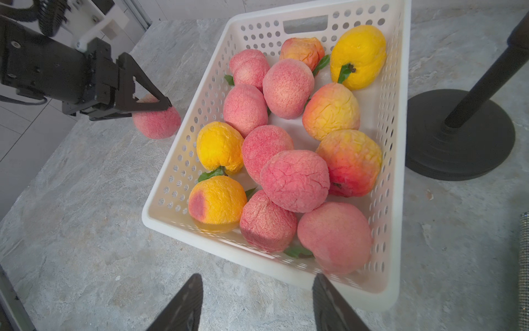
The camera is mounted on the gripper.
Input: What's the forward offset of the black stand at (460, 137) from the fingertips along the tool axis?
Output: ~0.14 m
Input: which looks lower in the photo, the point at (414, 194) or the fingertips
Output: the fingertips
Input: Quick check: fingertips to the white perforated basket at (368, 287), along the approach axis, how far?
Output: ~0.03 m
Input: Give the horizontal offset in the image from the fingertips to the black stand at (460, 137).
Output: right: 0.23 m
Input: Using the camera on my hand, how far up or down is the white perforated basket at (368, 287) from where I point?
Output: down: 0.05 m
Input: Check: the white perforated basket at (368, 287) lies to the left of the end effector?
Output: no
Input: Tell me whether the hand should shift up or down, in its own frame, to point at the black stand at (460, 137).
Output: up
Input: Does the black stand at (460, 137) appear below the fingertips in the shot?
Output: no
